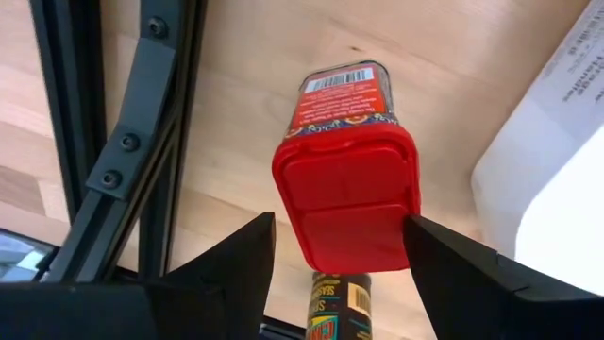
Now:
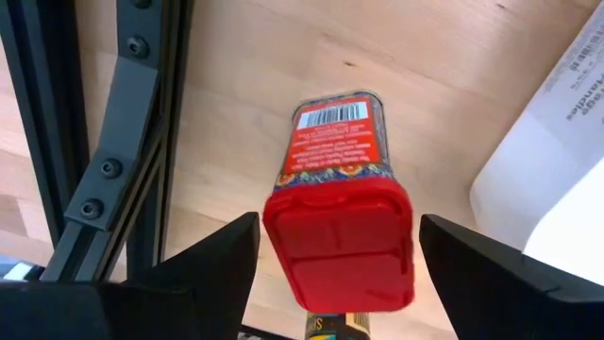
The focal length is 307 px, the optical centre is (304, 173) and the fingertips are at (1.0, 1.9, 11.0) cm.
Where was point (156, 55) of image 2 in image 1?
[174, 35]
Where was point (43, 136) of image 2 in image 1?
[66, 115]
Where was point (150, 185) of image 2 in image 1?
[164, 164]
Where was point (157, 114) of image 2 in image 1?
[173, 93]
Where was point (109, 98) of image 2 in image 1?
[129, 80]
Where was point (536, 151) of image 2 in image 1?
[535, 132]
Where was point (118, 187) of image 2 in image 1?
[136, 160]
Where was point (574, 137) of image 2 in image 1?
[570, 116]
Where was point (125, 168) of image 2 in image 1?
[142, 142]
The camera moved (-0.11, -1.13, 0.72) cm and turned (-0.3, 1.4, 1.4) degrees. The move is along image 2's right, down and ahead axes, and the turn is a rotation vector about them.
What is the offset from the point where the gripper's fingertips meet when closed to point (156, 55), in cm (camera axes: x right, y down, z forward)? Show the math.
Same point in image 1: (174, 35)
Lens distortion: small
Without the rotation = (174, 35) rotated by (0.3, -1.4, -1.4) degrees = (161, 35)
Parallax in y = 35 − 55 = -20 px
Pixels from centre = 35 − 173 = -138 px
Depth = (focal length × move down − pixels from centre × move ahead) ÷ parallax = (307 × (-1.13) − (-138) × 0.72) ÷ (-20) = (-346.91 − (-99.36)) ÷ (-20) = -247.55 ÷ (-20) = 12.4 cm
Right of the camera = (x − centre x) × depth ÷ focal length = (156 − 304) × 12.4 ÷ 307 = -6.0 cm
Down from the camera = (y − centre y) × depth ÷ focal length = (55 − 173) × 12.4 ÷ 307 = -4.8 cm
Offset = (right, down, depth) − fingertips = (-6.0, -4.8, 12.4) − (1.0, 1.9, 11.0) = (-7.0, -6.7, 1.4) cm
Is that point where the fingertips would close? no
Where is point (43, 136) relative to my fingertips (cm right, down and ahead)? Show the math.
Same point in image 1: (66, 115)
Lens distortion: small
Without the rotation = (66, 115) rotated by (0.3, -1.4, -1.4) degrees = (52, 118)
Parallax in y = 118 − 136 = -18 px
Pixels from centre = 118 − 173 = -55 px
Depth = (focal length × move down − pixels from centre × move ahead) ÷ parallax = (307 × (-1.13) − (-55) × 0.72) ÷ (-18) = (-346.91 − (-39.6)) ÷ (-18) = -307.31 ÷ (-18) = 17.1 cm
Right of the camera ≈ -14.8 cm
Down from the camera ≈ -2.1 cm
Offset = (right, down, depth) − fingertips = (-14.8, -2.1, 17.1) − (1.0, 1.9, 11.0) = (-15.8, -4.0, 6.1) cm
Is that point where the fingertips would close? no
